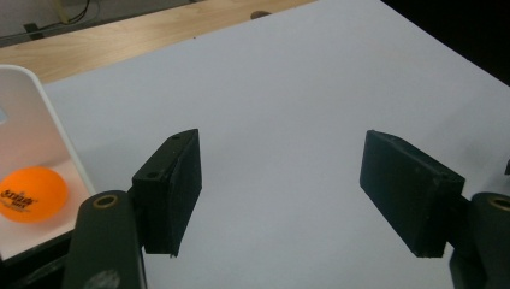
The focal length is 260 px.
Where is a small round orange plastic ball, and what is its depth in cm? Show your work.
Position in the image: (29, 194)
Endpoints: (34, 166), (34, 222)
Span in the image = 222 - 166 = 56 px
Physical span ~ 4.2 cm
Depth = focal length * physical span / span in the image = 260 * 4.2 / 56 = 19.5 cm
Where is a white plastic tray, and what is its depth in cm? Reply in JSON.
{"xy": [36, 113], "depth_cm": 19.1}
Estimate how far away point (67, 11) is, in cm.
135.9
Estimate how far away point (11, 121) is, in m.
0.186
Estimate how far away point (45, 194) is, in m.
0.196
